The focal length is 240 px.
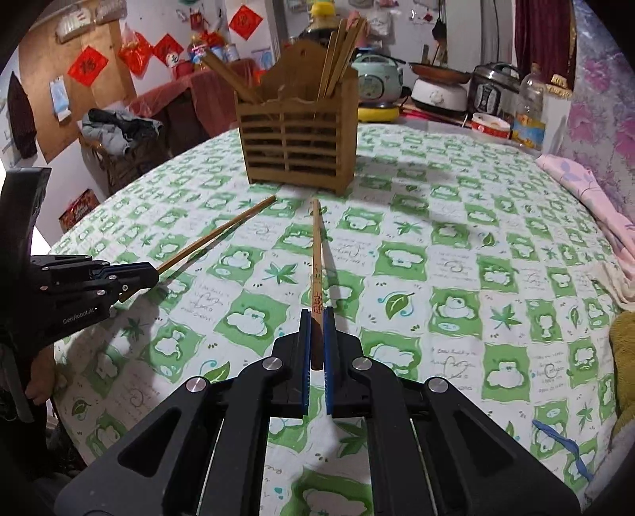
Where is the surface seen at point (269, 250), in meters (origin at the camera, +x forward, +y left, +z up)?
(0.221, 0.044, 0.003)

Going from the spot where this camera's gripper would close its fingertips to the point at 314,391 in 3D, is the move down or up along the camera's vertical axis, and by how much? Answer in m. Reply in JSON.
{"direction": "down", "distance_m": 0.044}

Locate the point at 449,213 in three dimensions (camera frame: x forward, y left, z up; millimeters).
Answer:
(248, -150, 46)

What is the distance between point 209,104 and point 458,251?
191.1 centimetres

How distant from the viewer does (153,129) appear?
1.33 metres

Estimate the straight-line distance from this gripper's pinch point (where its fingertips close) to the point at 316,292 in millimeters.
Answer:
19

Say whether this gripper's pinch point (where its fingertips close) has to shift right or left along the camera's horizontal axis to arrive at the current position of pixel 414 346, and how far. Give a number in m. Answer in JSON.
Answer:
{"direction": "right", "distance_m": 0.062}

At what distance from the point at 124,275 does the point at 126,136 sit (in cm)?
184.1

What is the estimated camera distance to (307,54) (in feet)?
0.78

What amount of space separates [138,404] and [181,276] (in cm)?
12.4

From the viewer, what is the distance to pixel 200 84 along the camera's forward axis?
1271mm

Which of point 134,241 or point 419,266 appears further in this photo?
point 134,241

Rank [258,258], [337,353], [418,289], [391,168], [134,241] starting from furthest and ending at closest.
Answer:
[391,168] > [134,241] > [258,258] > [418,289] > [337,353]

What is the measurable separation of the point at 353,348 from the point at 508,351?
133mm

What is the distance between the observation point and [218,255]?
0.722 feet

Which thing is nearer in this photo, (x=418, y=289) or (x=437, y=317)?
(x=437, y=317)

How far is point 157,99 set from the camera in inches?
51.19

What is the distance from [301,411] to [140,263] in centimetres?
19.5

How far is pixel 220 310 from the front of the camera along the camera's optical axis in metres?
0.17

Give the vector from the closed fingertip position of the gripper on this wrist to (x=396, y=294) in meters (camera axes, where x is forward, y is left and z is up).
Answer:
(0.046, -0.058, 0.006)

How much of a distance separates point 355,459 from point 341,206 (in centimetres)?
23.8

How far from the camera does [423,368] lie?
12.9cm

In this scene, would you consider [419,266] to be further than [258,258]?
No

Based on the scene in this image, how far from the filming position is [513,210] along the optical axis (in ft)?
0.82

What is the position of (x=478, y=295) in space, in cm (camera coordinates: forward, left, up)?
(16.4, -13.0, -3.3)

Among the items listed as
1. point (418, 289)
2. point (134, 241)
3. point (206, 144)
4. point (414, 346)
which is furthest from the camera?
point (206, 144)

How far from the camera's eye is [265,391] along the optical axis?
0.210 feet
